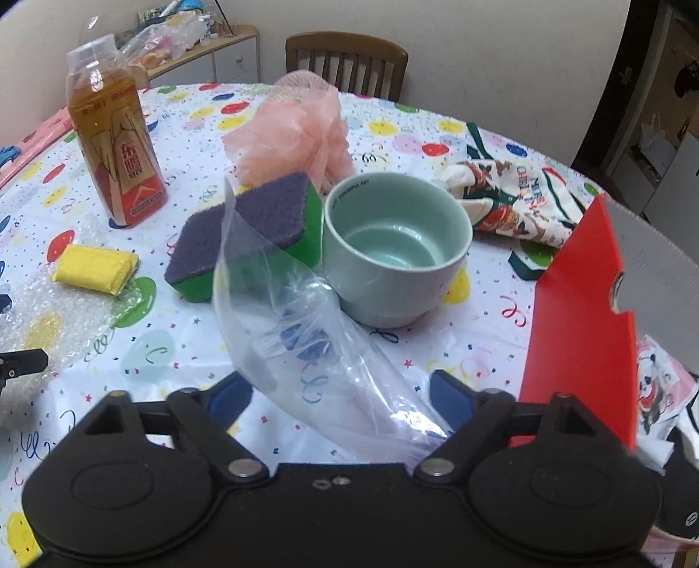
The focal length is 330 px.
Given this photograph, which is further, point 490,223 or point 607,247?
point 490,223

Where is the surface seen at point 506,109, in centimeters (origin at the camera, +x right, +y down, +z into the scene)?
(56.7, -65.2, 88.1)

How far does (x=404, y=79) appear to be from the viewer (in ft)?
2.992

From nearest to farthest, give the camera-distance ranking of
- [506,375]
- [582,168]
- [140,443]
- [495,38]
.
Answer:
1. [140,443]
2. [506,375]
3. [495,38]
4. [582,168]

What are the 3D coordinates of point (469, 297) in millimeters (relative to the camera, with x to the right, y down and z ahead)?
(95, 0, 231)

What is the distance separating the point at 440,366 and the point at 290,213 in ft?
0.428

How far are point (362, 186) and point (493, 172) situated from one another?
0.592ft

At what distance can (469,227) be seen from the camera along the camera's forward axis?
169 mm

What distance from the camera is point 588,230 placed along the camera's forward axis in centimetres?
16.7

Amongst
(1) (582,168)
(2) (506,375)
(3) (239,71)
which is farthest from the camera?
(1) (582,168)

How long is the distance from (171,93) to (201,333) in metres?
0.563

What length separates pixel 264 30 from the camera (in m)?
0.846

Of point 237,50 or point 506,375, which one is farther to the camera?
point 237,50

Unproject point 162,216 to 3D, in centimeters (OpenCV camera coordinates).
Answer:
(-16.9, -7.6, 26.5)

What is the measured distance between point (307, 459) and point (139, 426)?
0.110 meters

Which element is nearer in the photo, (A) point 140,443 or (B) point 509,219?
(A) point 140,443

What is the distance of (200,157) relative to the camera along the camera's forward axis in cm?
32.8

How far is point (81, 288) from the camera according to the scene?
0.207m

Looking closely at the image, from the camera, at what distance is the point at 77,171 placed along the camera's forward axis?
0.323m

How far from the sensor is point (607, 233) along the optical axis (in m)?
0.140

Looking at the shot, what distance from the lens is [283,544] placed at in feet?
0.133

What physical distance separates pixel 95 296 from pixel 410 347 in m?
0.243

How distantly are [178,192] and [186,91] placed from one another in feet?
1.239
